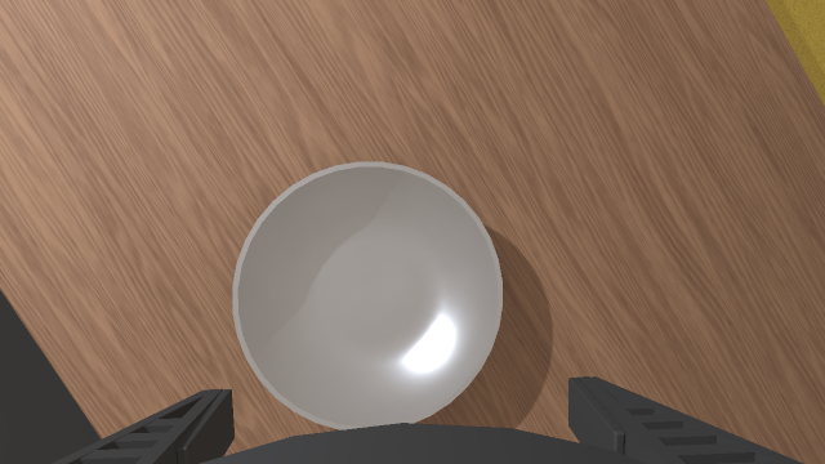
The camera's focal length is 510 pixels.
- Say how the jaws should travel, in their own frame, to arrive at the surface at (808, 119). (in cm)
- right by 29.5 cm / up by 9.5 cm / forward by 24.7 cm
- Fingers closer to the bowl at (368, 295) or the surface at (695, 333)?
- the bowl
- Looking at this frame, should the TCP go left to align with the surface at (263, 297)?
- yes
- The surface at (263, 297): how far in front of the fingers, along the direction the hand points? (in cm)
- about 17.4 cm
